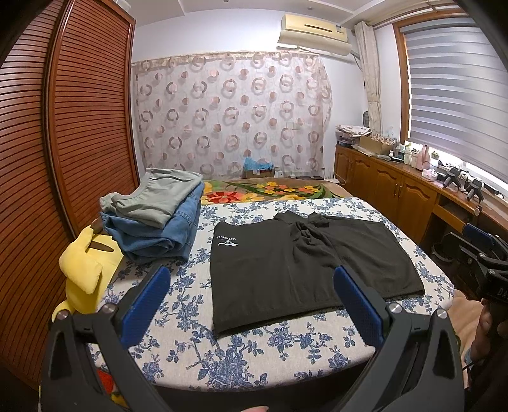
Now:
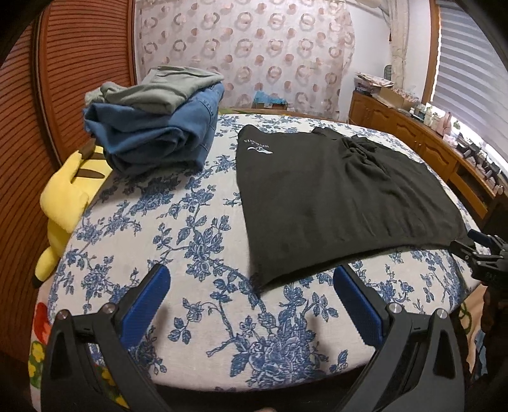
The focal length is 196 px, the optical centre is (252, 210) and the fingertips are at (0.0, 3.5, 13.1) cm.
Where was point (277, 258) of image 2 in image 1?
[225, 320]
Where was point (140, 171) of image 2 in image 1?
[146, 261]
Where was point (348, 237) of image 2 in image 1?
[277, 306]
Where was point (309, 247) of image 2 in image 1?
[246, 314]
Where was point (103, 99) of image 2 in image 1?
[115, 209]
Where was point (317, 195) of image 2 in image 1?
[263, 276]
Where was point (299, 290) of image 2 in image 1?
[240, 338]
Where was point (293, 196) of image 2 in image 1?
[245, 280]
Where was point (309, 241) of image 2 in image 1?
[247, 310]
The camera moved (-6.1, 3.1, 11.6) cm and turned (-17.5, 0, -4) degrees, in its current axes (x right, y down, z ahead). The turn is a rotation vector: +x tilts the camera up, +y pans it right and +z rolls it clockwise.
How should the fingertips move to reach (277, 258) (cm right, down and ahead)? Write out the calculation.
Same point in image 1: (225, 320)
Lens distortion: too large to triangulate
Estimated depth ≈ 14.4 cm
Right of the camera ≈ 1.9 cm
Down from the camera ≈ 3.7 cm
Offset = (right, down, depth) - fingertips = (1.9, 3.7, 14.4) - (0.0, 3.5, 13.1) = (1.9, 0.2, 1.3) cm
Between the fingers? maybe
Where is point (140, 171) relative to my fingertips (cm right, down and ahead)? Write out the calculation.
Same point in image 1: (146, 261)
Lens distortion: too large to triangulate
Estimated depth ≈ 21.3 cm
Right of the camera ≈ -14.0 cm
Down from the camera ≈ -4.9 cm
Offset = (right, down, depth) - fingertips = (-14.0, -4.9, 21.3) - (0.0, 3.5, 13.1) = (-14.0, -8.4, 8.2) cm
Between the fingers? no
